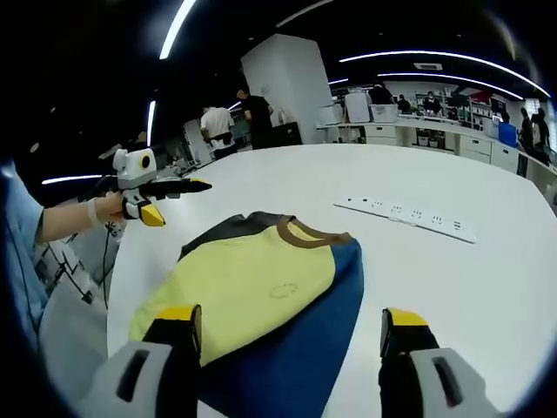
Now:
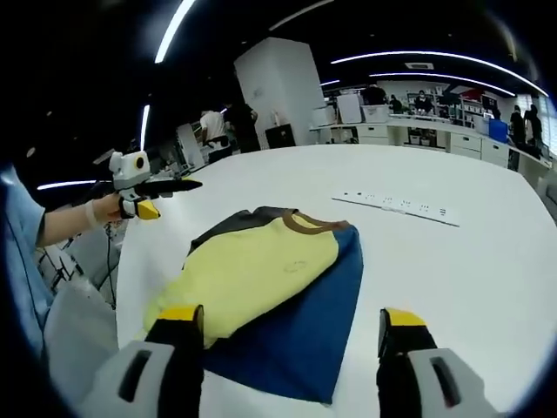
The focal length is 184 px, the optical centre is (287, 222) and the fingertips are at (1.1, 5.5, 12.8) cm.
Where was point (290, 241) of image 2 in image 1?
[284, 255]
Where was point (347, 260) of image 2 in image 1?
[346, 284]
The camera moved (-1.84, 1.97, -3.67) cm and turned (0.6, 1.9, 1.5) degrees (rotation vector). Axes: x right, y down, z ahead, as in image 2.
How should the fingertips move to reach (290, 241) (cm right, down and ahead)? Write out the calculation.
Same point in image 1: (284, 255)
Lens distortion: small
Corrected for the turn = (284, 255) rotated by (-0.6, -1.9, -1.5) degrees = (279, 257)
Disparity in y = 257 − 241 = 16 px
Pixels from centre = 257 − 222 = 35 px
Depth = (focal length × move down − pixels from centre × move ahead) ÷ disparity = (184 × 1.97 − 35 × (-3.67)) ÷ 16 = (362.48 − (-128.45)) ÷ 16 = 490.93 ÷ 16 = 30.7 cm
Right of the camera = (x − centre x) × depth ÷ focal length = (290 − 287) × 30.7 ÷ 184 = 0.5 cm
Down from the camera = (y − centre y) × depth ÷ focal length = (241 − 222) × 30.7 ÷ 184 = 3.2 cm
From the fingertips = (right, down, depth) − fingertips = (0.5, 3.2, 30.7) − (1.1, 5.5, 12.8) = (-0.6, -2.3, 17.9) cm
Would closing now pinch that exact spot? no
